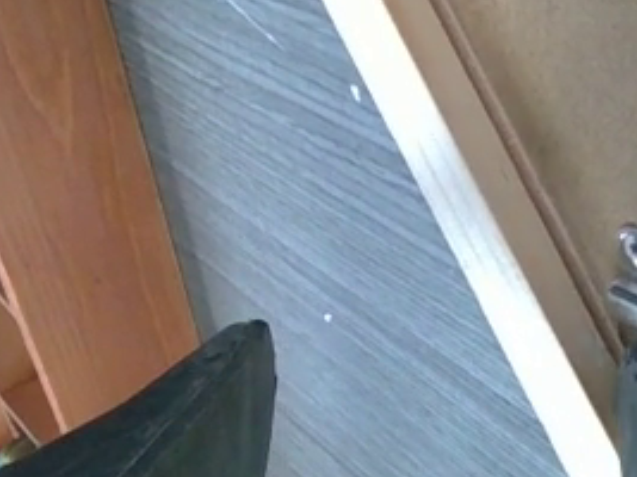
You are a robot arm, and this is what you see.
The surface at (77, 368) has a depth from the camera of 316 mm.
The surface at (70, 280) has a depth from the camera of 304 mm.
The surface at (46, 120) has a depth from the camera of 281 mm.
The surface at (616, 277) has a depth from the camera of 142 mm.
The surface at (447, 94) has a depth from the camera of 147 mm.
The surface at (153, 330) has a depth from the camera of 328 mm.
